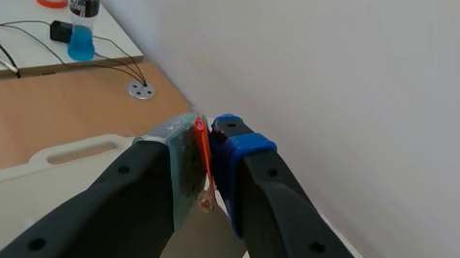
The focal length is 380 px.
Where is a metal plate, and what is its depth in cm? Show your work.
Pixel: (142, 92)
Endpoints: (127, 88), (156, 93)
Size in pixels = √((156 - 127)² + (93 - 88)²) = 29 px
Physical size ≈ 7.6 cm
Depth = focal length · physical size / size in pixels = 380 · 7.6 / 29 = 99.6 cm
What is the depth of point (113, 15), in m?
1.250
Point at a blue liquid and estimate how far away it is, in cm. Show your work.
Pixel: (81, 49)
Endpoints: (81, 26), (81, 60)
Size in pixels = 60 - 26 = 34 px
Physical size ≈ 9.2 cm
Depth = focal length · physical size / size in pixels = 380 · 9.2 / 34 = 102.8 cm
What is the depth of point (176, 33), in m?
1.013
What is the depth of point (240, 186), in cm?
10.3
